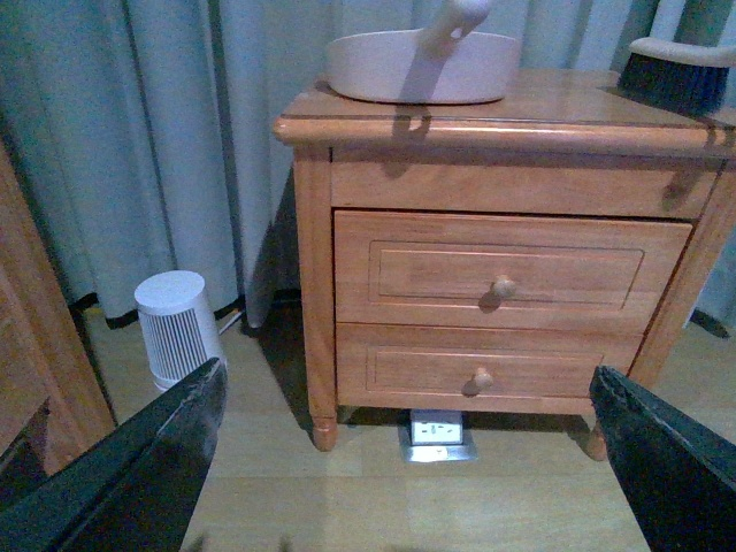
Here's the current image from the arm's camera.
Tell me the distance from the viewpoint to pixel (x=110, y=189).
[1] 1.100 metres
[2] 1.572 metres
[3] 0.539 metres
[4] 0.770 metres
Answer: [4] 0.770 metres
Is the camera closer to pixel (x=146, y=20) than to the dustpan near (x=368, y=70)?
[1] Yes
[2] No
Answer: [2] No
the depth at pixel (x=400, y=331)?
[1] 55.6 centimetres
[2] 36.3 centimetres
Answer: [1] 55.6 centimetres
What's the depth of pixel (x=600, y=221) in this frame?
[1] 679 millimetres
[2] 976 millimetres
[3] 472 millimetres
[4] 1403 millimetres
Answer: [3] 472 millimetres
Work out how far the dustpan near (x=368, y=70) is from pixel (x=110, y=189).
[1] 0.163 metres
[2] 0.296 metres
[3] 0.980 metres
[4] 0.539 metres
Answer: [4] 0.539 metres
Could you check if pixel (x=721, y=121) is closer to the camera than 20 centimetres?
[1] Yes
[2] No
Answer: [2] No
